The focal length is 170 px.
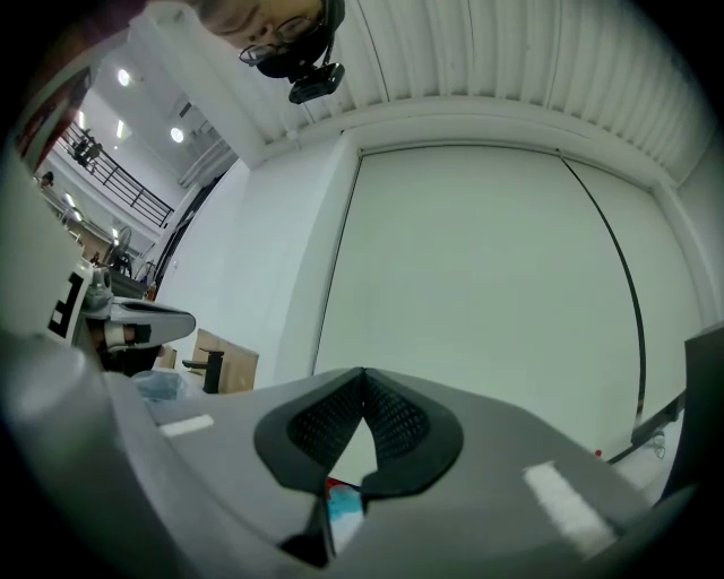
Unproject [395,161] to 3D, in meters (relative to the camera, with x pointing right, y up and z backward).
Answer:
(0.228, 0.922, -1.092)

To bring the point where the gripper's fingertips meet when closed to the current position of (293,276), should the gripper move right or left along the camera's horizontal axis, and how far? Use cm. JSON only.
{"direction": "left", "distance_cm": 27.3}

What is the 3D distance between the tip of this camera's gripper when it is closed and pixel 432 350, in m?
0.581

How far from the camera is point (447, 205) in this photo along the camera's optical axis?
2.678 ft

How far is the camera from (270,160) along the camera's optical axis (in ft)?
4.841

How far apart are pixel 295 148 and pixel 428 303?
180.5 cm

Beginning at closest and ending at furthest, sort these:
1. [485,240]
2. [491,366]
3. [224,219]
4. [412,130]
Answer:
[491,366] → [485,240] → [412,130] → [224,219]

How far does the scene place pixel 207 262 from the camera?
1011mm

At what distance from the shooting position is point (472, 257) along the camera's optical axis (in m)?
0.676

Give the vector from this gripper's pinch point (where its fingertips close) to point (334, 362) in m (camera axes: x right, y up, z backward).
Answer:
(-0.120, -0.271, -0.571)

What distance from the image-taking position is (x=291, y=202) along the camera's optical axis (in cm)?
90.8

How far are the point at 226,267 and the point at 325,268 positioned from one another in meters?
0.648

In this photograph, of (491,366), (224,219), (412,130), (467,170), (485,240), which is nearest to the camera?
(491,366)

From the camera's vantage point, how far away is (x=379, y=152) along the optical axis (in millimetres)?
1193

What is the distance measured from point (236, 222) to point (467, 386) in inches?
66.37

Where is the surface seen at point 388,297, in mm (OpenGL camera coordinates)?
(102, -53, -719)

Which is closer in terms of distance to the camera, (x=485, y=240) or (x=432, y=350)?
(x=432, y=350)

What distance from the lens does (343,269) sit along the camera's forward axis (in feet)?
2.767

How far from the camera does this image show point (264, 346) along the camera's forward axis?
0.557 metres

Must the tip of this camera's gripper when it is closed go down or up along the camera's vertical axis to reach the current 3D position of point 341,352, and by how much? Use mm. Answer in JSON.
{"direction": "down", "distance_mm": 227}

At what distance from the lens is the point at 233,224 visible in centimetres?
108.7

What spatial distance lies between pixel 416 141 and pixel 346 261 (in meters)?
1.173

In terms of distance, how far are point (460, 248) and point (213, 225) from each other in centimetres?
202.6

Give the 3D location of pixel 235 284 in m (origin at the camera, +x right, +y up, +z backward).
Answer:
(-0.676, 0.006, -0.774)

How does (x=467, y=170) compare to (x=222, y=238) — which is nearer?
(x=467, y=170)

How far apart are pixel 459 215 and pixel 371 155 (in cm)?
94.3
